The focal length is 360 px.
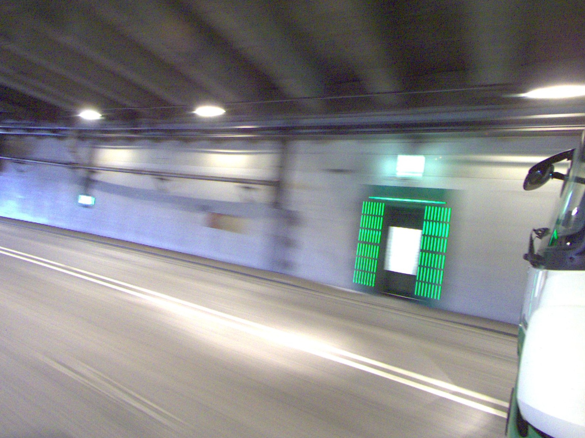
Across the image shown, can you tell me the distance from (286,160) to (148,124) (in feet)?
21.1

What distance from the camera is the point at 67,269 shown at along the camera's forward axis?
7.58 metres

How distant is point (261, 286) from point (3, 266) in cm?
510

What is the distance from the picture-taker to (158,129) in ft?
45.1

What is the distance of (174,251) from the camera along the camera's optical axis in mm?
13015

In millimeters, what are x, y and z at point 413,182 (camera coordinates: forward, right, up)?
(8957, 3026, 883)

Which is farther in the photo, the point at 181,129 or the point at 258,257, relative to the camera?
the point at 181,129

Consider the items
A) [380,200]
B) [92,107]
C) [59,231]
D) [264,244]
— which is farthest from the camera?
[59,231]

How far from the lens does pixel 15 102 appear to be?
1582cm

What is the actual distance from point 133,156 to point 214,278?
324 inches

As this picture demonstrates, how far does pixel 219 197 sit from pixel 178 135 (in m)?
3.13

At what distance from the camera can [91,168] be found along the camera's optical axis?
49.3ft

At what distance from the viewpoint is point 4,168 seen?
60.1 ft

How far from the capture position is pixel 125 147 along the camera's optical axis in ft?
48.7

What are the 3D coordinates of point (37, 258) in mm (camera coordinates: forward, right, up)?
(8444, -5885, -885)

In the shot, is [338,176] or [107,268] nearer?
[107,268]

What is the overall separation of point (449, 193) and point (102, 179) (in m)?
13.5

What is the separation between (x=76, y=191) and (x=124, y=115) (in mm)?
4073

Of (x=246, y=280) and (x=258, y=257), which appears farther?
(x=258, y=257)

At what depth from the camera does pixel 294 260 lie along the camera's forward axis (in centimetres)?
1054

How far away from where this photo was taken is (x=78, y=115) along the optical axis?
45.9 feet

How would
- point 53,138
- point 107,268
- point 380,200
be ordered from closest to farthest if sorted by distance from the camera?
point 107,268 < point 380,200 < point 53,138

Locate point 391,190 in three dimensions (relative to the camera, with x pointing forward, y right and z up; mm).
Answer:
(9245, 2545, 694)
